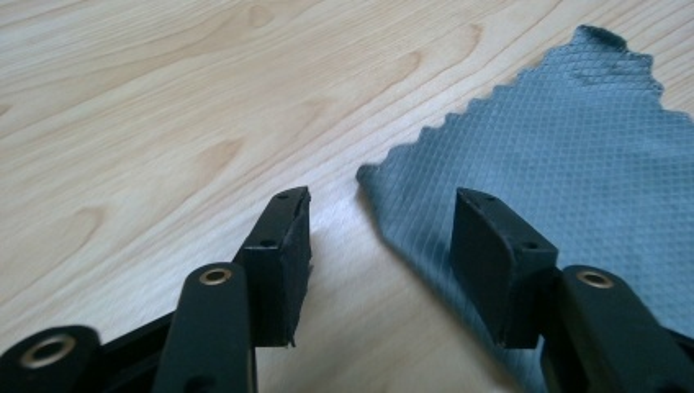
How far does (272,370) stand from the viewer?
9.7cm

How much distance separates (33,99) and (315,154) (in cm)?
11.4

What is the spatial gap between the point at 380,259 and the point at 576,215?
2.67 inches

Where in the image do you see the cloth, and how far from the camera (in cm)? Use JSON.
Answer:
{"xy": [573, 164], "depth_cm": 12.6}

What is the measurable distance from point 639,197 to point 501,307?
0.286 feet

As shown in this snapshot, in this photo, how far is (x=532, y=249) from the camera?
6.7 cm

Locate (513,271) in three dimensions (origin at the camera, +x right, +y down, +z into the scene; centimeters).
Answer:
(3.2, 1.4, 6.8)

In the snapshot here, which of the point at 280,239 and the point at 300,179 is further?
the point at 300,179

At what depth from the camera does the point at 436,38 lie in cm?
15.5

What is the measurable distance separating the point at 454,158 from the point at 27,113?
15.8 centimetres

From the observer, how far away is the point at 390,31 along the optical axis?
0.16 metres

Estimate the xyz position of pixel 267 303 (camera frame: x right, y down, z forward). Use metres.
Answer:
(-0.016, 0.021, 0.071)

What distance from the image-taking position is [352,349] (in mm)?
99

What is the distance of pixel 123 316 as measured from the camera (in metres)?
0.10

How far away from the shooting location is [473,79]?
0.14 metres

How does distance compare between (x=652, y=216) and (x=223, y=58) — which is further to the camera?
(x=223, y=58)

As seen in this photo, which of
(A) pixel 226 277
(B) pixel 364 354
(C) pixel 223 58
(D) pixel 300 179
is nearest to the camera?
(A) pixel 226 277

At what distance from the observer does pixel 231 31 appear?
15.6 centimetres
